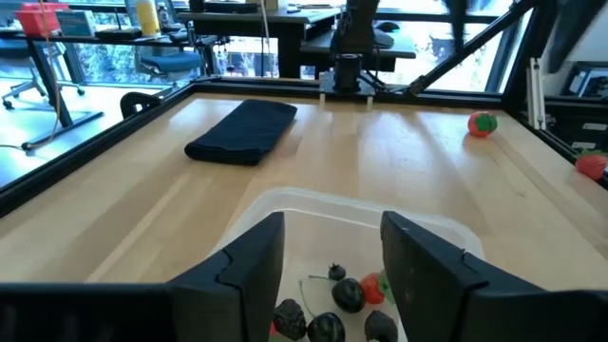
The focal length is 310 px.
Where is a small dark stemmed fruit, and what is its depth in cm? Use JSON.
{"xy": [326, 327], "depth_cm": 21.5}
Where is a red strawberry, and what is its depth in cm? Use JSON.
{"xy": [592, 161], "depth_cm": 44.3}
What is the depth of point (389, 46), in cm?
95.5
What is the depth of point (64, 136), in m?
2.146
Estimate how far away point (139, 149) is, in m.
0.469
